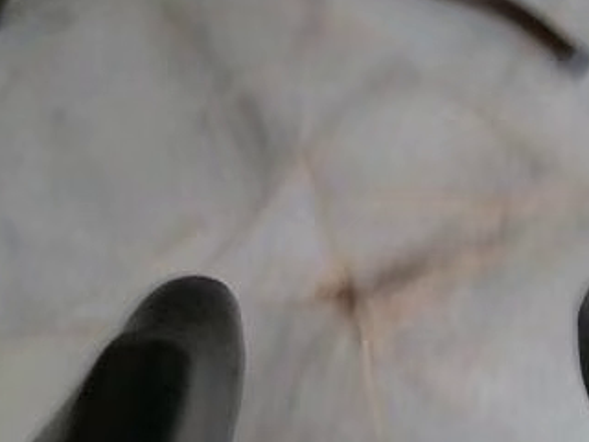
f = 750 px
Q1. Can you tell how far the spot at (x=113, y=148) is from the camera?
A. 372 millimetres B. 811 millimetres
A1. B. 811 millimetres

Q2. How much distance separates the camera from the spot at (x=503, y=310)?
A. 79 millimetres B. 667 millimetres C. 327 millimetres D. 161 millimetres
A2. B. 667 millimetres

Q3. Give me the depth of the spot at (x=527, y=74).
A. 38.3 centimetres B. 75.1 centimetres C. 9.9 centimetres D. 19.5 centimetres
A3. B. 75.1 centimetres

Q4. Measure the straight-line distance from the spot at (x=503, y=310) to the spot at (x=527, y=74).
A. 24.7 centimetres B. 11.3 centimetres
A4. A. 24.7 centimetres

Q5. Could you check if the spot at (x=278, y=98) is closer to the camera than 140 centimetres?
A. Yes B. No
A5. A. Yes

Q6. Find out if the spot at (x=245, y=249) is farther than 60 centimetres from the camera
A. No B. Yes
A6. B. Yes

